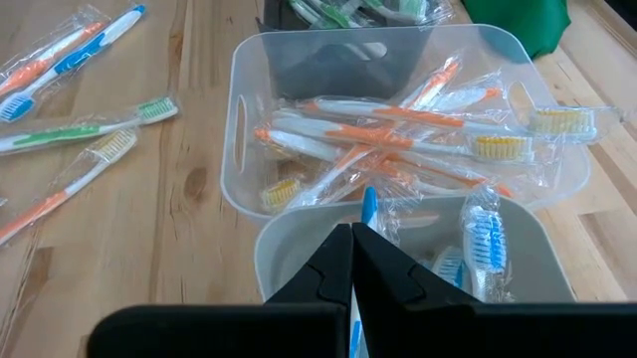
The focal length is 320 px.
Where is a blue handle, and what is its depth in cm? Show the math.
Location: (78, 56)
Endpoints: (57, 71), (100, 43)
Apparent size = sqrt((100 - 57)^2 + (71 - 43)^2) = 51 px
Physical size: about 4.9 cm
Distance = focal length * physical size / apparent size = 320 * 4.9 / 51 = 30.7 cm
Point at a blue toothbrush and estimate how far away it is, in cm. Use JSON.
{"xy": [16, 105], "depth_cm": 27.9}
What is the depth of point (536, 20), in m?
0.32
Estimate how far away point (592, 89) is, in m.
0.31
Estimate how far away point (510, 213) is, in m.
0.15
